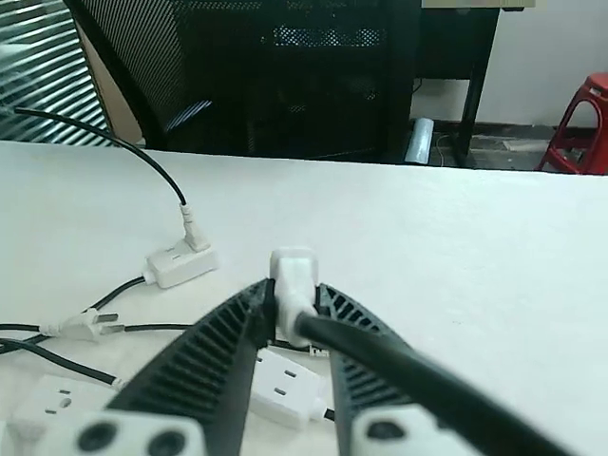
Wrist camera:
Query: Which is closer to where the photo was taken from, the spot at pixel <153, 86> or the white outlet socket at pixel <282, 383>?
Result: white outlet socket at pixel <282, 383>
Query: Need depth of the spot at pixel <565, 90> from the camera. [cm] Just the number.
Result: 187.8
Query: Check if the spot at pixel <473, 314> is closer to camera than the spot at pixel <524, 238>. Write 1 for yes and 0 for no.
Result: 1
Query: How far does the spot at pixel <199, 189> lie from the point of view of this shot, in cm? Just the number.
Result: 43.6
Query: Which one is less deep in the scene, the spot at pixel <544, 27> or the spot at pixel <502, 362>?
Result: spot at pixel <502, 362>
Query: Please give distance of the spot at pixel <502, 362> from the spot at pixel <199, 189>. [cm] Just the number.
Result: 31.2
